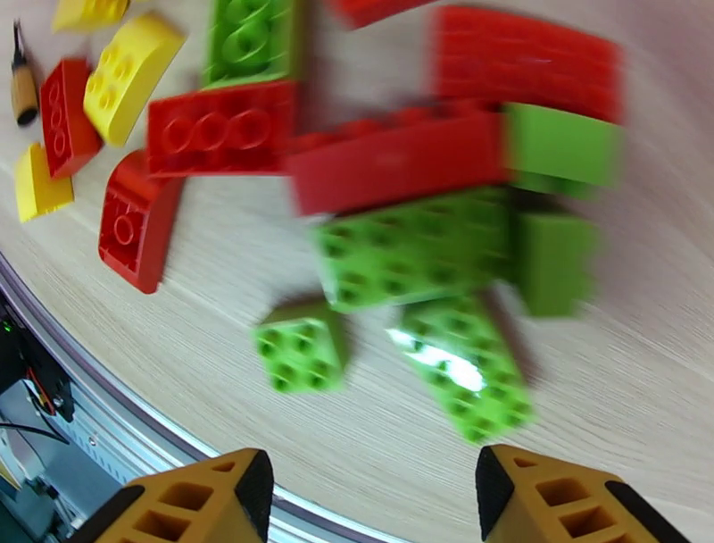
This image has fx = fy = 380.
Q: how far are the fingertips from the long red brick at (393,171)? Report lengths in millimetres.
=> 79 mm
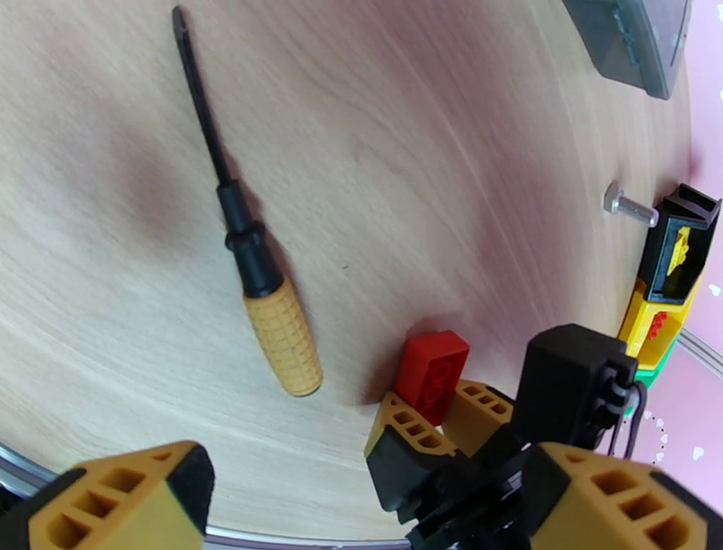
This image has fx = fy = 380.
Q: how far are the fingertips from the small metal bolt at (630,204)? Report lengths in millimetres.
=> 288 mm
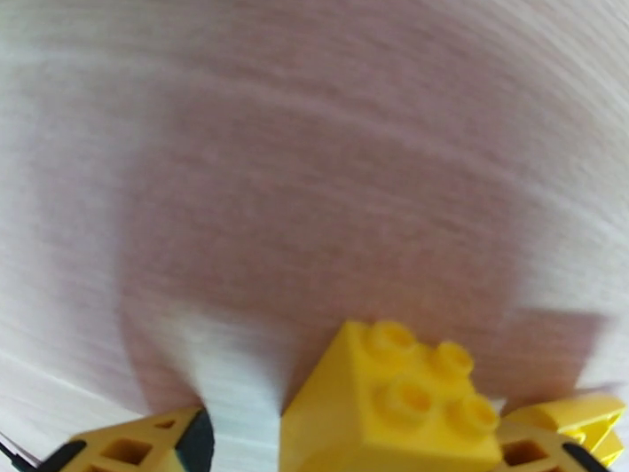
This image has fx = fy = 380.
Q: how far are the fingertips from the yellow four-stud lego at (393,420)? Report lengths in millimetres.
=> 43 mm
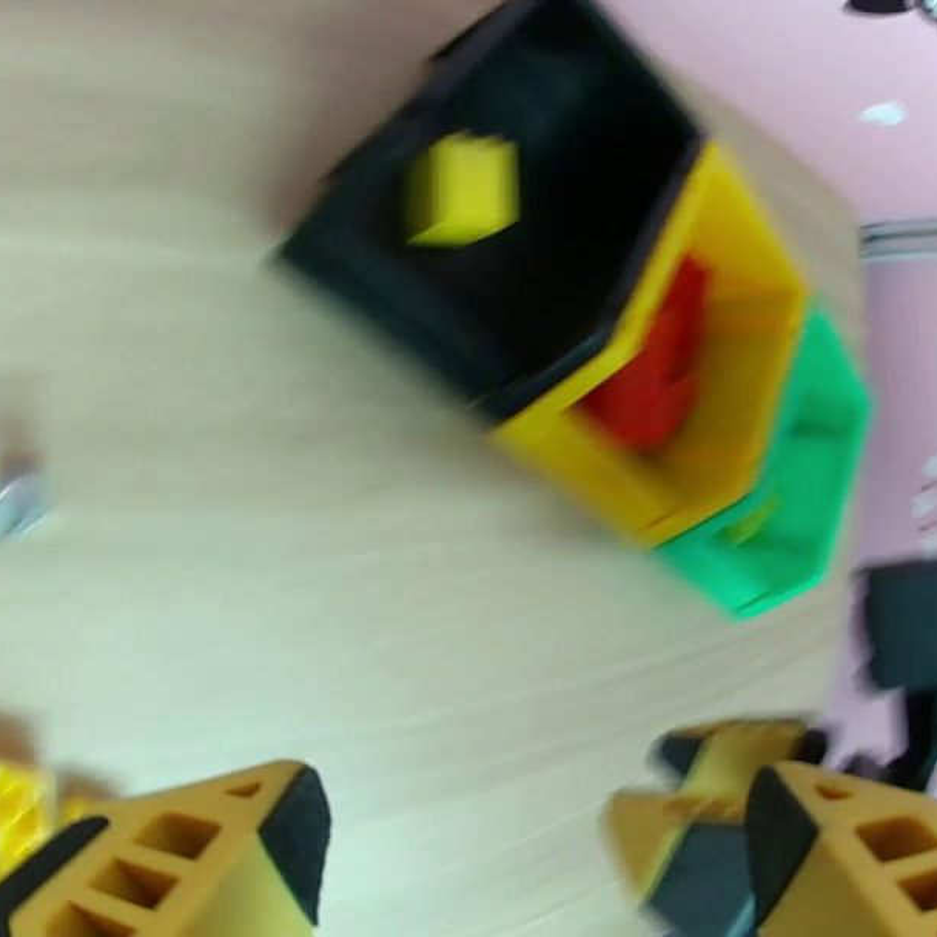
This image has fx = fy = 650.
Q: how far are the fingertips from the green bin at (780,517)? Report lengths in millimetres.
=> 377 mm
